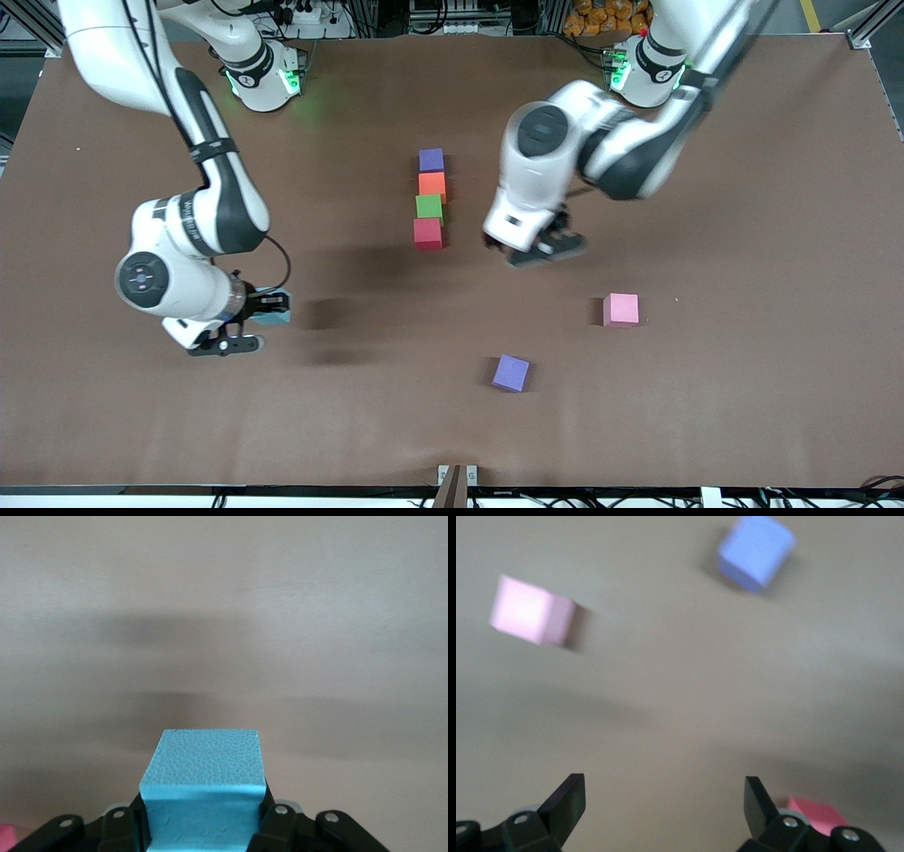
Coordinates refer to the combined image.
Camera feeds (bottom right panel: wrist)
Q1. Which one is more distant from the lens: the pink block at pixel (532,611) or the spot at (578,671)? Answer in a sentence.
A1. The spot at (578,671) lies farther out.

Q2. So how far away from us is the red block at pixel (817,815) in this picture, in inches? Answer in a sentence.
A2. The depth is 14 in.

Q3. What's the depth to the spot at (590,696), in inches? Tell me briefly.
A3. Roughly 15 in.

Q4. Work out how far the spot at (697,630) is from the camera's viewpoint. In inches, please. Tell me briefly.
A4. Roughly 15 in.

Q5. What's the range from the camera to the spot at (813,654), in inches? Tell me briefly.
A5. 14 in.

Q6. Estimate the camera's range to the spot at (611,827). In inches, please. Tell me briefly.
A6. Close to 16 in.

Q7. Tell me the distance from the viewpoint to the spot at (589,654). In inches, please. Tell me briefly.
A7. Around 15 in.

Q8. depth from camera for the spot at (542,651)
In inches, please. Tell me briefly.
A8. About 15 in from the camera.

